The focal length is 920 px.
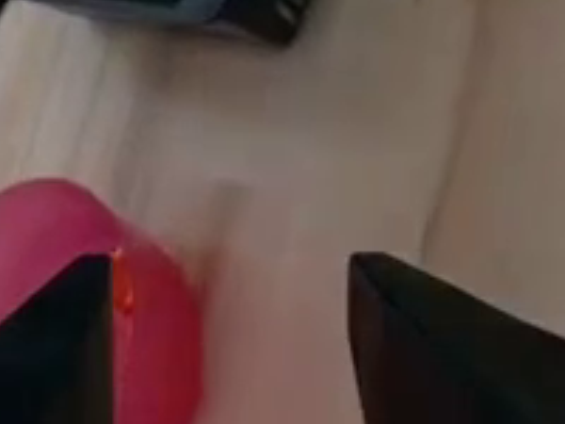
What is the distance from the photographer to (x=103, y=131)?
0.373 m

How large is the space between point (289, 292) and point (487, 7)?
0.108 metres

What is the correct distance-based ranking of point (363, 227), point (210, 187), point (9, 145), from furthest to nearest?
point (9, 145)
point (210, 187)
point (363, 227)

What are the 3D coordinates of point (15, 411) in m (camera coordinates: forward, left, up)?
(0.066, 0.019, -0.014)

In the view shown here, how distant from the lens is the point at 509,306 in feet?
0.842

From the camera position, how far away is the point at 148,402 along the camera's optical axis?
0.283 metres

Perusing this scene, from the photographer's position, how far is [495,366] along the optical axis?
7.9cm

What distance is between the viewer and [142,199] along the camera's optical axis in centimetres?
34.7

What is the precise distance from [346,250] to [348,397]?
0.146 ft

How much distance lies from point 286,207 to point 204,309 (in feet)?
0.147

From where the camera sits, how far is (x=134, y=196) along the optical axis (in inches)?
13.82

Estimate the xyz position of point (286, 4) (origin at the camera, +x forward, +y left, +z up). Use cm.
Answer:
(31.0, -0.1, 7.1)

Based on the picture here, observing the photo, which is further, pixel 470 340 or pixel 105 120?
pixel 105 120

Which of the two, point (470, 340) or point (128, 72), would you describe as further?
point (128, 72)

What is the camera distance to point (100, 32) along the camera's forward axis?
1.293 ft

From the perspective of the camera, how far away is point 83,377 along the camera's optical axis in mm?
77

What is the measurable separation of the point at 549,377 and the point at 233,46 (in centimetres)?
28.0

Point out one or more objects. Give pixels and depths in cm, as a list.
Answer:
- bowl (1, 264): 32.3 cm
